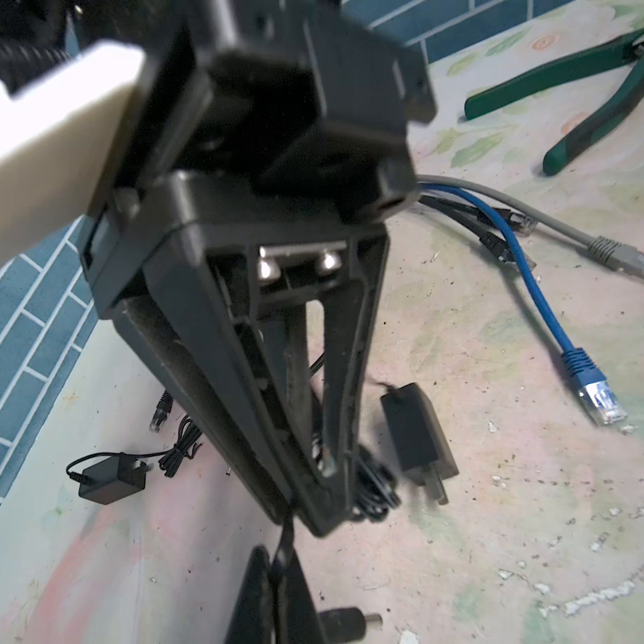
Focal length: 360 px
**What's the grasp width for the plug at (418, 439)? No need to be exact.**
roughly 3 cm

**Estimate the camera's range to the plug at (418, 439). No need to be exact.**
roughly 22 cm

